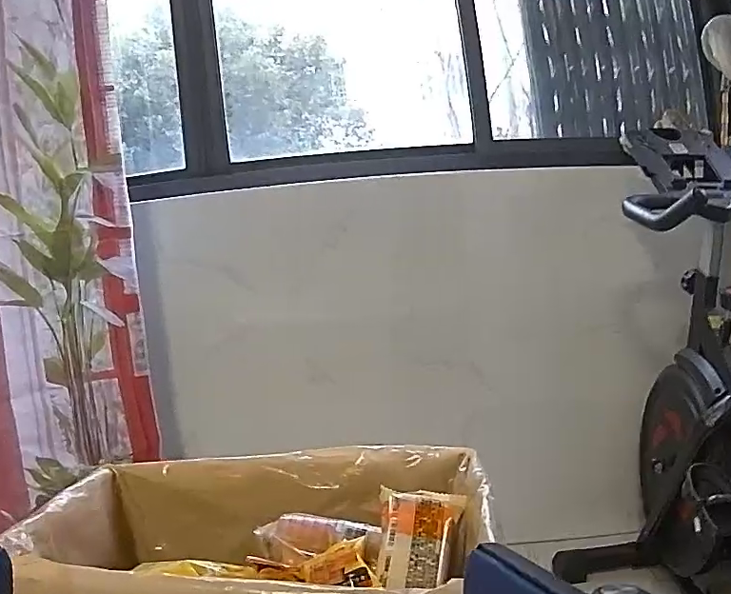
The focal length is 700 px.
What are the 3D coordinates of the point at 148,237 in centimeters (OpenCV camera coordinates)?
(-54.7, -15.7, 174.5)

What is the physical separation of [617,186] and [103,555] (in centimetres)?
157.3

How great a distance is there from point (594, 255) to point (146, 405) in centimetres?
115.4

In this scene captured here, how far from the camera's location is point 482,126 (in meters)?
1.842

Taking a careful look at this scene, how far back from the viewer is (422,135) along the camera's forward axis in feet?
6.136

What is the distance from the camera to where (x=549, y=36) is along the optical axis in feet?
6.048

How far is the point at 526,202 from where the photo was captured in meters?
1.733

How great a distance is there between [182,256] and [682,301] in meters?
1.302

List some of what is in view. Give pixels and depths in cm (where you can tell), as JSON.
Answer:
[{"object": "exercise bike", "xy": [707, 447]}, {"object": "packets", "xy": [336, 552], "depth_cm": 39.4}]

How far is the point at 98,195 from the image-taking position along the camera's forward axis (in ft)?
4.775

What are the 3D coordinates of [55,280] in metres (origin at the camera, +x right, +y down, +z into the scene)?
(-0.623, -0.042, 1.345)

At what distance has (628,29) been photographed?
183.3 centimetres

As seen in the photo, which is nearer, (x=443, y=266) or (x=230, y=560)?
(x=230, y=560)

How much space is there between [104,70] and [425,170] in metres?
0.840

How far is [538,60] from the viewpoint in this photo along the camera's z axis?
184.9 cm

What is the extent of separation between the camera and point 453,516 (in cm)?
42.1

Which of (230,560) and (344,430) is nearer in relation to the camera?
(230,560)

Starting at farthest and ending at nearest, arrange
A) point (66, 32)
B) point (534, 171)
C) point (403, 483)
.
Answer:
1. point (534, 171)
2. point (66, 32)
3. point (403, 483)
